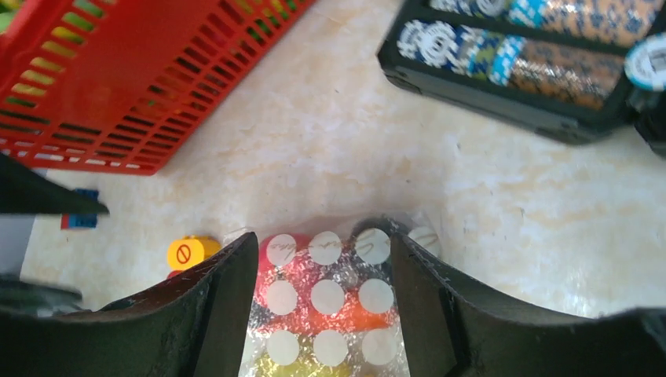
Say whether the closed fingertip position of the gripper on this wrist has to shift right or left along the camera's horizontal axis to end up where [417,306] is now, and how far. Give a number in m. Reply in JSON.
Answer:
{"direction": "right", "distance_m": 0.030}

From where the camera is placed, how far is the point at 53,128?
34.4 cm

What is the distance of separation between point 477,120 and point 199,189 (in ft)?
1.186

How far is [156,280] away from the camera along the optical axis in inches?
18.77

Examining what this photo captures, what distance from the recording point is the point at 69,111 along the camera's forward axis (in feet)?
1.119

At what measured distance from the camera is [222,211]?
44.6 cm

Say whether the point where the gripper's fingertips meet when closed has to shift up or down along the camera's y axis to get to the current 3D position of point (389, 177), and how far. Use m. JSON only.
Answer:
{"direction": "up", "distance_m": 0.034}

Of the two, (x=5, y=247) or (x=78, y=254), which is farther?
(x=5, y=247)

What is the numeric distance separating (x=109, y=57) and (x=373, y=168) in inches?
11.15

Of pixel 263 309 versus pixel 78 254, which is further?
pixel 78 254

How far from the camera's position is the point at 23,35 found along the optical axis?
263mm

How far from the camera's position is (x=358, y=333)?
0.285 metres

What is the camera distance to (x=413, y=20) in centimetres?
32.3

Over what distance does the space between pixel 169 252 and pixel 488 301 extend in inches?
17.10

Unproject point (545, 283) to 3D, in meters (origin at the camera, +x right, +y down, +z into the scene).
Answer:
(0.182, 0.079, 0.289)

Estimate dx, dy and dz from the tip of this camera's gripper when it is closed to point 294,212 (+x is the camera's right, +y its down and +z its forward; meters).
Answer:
(-0.041, 0.005, 0.253)

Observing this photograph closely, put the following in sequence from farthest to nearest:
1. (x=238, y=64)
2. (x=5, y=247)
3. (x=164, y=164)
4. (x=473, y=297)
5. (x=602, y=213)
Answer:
(x=5, y=247), (x=164, y=164), (x=238, y=64), (x=602, y=213), (x=473, y=297)

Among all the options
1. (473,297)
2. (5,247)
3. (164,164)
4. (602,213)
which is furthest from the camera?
(5,247)

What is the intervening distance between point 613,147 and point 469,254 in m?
0.150

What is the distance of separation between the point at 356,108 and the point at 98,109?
0.913 ft

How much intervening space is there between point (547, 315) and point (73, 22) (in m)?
0.381

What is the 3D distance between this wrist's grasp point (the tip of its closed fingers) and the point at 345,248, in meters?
0.144

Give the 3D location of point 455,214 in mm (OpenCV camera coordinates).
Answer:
(118, 22, 328)

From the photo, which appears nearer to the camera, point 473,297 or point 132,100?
point 473,297

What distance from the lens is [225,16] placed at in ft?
1.199

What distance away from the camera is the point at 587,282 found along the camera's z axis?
277 mm

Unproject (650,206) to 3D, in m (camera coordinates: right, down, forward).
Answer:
(0.254, 0.012, 0.269)
